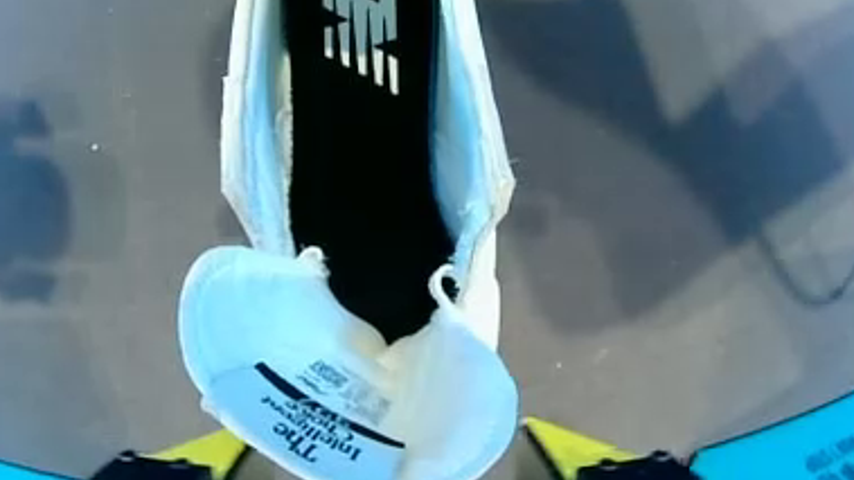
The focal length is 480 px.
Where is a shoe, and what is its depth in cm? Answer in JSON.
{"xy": [339, 30], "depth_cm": 17.2}
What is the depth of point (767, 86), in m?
0.21
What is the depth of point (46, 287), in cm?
24.7
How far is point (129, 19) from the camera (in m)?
0.21
